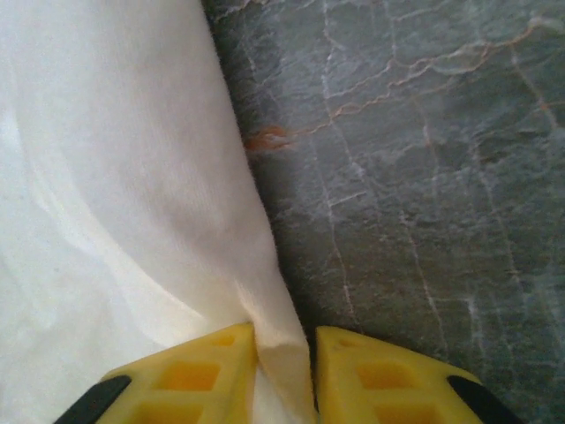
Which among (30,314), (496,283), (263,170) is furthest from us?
(30,314)

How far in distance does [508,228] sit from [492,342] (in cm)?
2.4

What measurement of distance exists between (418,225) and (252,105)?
1.89 inches

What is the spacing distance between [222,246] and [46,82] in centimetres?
6.2

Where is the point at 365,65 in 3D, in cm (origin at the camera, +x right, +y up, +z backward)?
(1.6, 2.9, -7.0)

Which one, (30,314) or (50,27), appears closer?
(50,27)

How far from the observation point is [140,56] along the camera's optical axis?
75 mm

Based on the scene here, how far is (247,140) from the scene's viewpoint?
0.089m

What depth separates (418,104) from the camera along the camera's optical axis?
0.217 feet

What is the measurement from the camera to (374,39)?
68 millimetres

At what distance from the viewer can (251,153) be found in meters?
0.089

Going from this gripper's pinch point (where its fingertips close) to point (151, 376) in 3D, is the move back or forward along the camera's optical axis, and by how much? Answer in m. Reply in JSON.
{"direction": "back", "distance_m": 0.029}

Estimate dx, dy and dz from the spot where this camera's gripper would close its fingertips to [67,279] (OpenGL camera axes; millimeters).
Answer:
(-85, 8, -38)

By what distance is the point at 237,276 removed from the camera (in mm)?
85

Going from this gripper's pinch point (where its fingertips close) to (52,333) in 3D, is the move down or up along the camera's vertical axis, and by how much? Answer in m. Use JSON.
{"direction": "down", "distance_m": 0.018}

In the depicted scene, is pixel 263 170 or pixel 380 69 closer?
pixel 380 69

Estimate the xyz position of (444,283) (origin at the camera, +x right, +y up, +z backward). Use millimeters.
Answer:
(33, -15, -71)

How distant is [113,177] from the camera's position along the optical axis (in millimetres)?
85

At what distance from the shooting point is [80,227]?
0.374 ft

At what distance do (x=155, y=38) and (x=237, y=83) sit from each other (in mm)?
21

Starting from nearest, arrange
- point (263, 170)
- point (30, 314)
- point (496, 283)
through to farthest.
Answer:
point (496, 283) → point (263, 170) → point (30, 314)

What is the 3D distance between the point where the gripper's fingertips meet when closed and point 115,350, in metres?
0.071

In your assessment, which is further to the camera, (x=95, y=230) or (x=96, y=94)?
(x=95, y=230)

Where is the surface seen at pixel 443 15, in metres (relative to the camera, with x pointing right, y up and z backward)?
(0.028, 0.034, -0.061)

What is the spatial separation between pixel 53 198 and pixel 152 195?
6.0 cm

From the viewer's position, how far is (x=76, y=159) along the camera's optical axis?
8.9 cm

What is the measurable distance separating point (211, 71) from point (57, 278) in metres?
0.109
